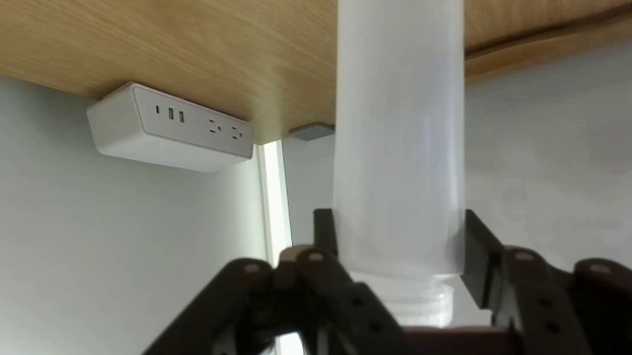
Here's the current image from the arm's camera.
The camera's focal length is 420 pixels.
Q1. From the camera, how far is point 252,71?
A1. 42.7 cm

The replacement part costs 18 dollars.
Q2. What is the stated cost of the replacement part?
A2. 18 dollars

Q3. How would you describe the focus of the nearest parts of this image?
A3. The nearest parts of the image appear somewhat soft and blurred.

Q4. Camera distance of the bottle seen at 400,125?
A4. 14.5 cm

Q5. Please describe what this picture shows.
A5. A black gripper holds a translucent white bottle-like container near a wood-grain surface, with a white power outlet unit and pale grey walls or floor in the background.

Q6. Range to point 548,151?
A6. 51.5 cm

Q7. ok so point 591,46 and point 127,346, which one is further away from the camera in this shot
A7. Point 127,346

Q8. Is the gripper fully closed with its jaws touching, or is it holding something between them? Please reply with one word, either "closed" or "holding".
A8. Holding

